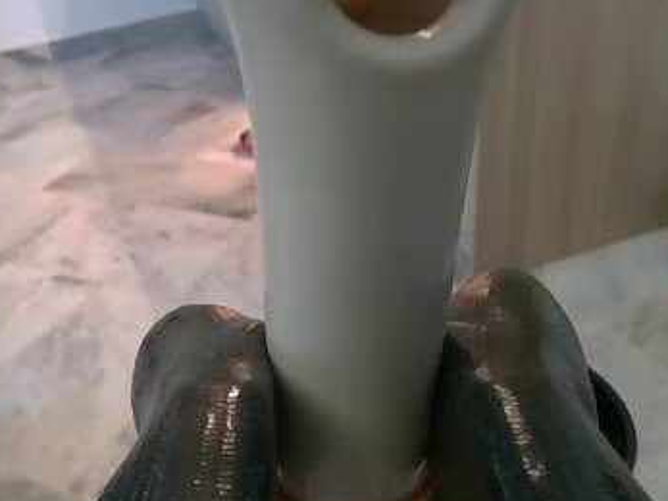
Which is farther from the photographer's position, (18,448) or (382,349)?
(18,448)

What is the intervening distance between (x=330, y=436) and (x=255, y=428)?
16mm

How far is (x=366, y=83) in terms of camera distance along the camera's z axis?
63 millimetres

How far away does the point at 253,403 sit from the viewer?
75mm

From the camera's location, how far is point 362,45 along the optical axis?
6.2 centimetres

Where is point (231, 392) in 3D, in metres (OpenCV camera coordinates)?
(-0.010, 0.014, 0.075)

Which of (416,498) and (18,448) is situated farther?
(18,448)

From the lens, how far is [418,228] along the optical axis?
74mm

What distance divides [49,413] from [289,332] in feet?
4.09

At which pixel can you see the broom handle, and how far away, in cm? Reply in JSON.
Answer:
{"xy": [366, 189], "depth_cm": 7.0}

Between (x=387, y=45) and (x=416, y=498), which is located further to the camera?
(x=416, y=498)

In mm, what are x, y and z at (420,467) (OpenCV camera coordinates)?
(11, 26, 95)

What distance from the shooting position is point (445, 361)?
0.09 meters

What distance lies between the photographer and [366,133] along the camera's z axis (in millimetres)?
66

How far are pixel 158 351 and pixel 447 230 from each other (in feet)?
0.17

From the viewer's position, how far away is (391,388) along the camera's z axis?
0.269 feet

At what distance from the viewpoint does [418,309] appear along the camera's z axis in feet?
0.26
